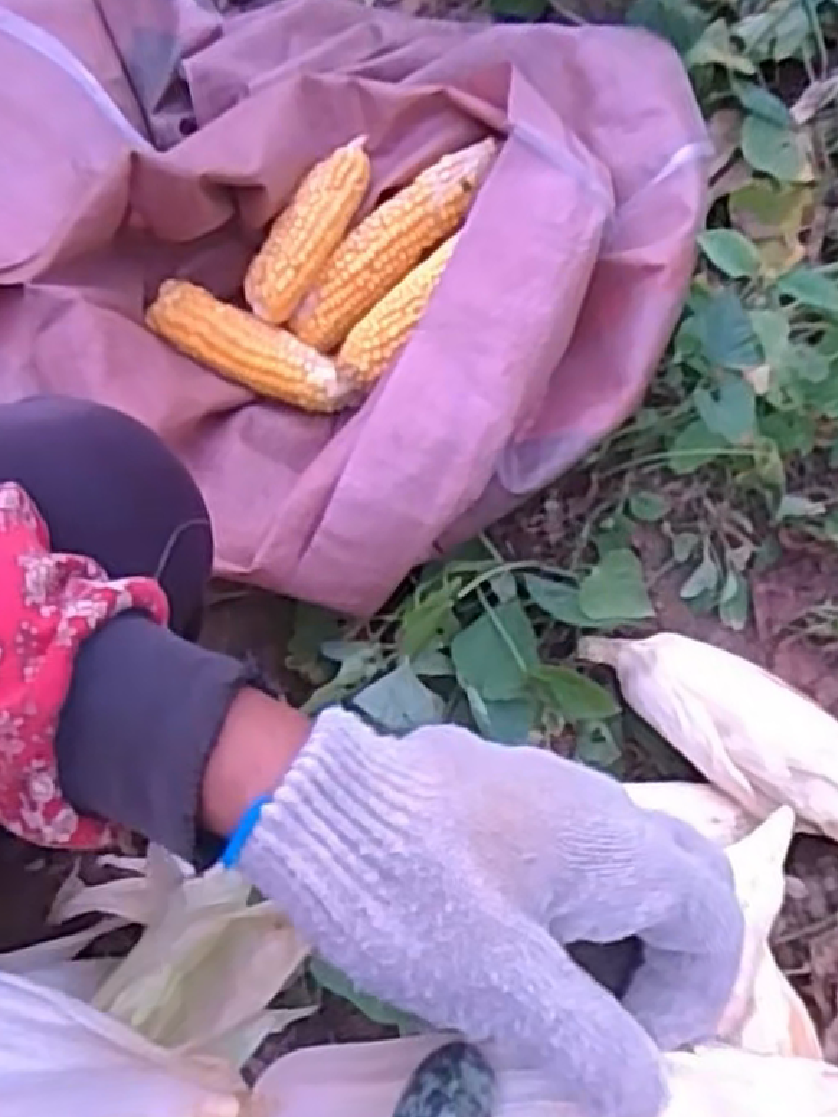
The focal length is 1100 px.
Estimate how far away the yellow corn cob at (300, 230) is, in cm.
77.1
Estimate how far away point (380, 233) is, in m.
0.747
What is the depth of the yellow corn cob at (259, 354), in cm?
75.9
